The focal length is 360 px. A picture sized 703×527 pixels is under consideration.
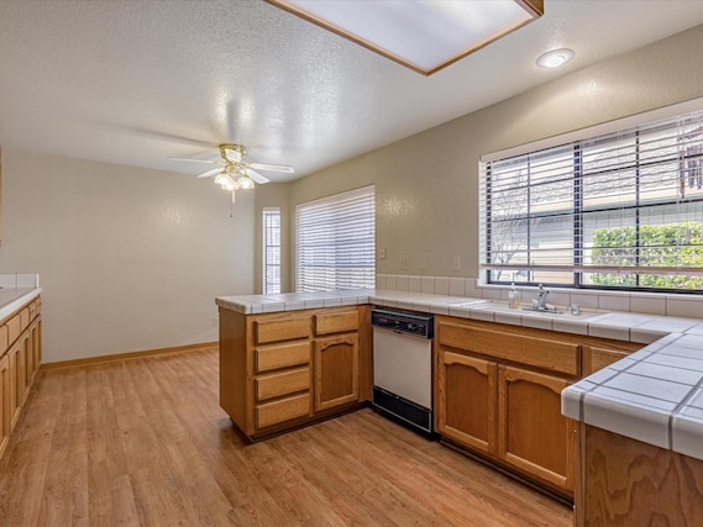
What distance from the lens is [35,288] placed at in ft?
12.2

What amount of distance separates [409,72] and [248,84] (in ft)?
3.43

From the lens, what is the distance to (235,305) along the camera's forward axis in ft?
8.04

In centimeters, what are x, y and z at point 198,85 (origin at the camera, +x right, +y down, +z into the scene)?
(-101, -118, 238)

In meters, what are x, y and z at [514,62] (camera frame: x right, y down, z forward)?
(0.96, -1.18, 2.09)

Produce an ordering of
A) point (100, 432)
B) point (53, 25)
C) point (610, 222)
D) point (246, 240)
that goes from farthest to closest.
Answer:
point (246, 240) > point (100, 432) > point (610, 222) > point (53, 25)

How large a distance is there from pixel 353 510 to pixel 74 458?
1.81 meters

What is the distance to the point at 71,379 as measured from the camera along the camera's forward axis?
3751 mm

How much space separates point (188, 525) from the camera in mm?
1690

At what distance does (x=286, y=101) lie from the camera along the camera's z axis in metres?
2.63

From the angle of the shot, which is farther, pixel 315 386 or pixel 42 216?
pixel 42 216

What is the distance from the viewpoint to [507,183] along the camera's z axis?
2.64m

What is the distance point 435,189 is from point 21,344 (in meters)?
3.56

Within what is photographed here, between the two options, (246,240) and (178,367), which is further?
(246,240)

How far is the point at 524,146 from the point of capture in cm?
247

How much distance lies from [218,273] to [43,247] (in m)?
1.88

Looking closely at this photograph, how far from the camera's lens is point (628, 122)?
6.55 feet

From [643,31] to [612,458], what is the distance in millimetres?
2154

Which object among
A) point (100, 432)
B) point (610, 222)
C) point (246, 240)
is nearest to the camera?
point (610, 222)

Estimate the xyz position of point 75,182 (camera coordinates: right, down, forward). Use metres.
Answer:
(-3.14, -0.93, 4.13)

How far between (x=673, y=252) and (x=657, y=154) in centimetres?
53

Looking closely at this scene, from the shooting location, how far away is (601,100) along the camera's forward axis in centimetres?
211

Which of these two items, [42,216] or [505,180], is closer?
[505,180]
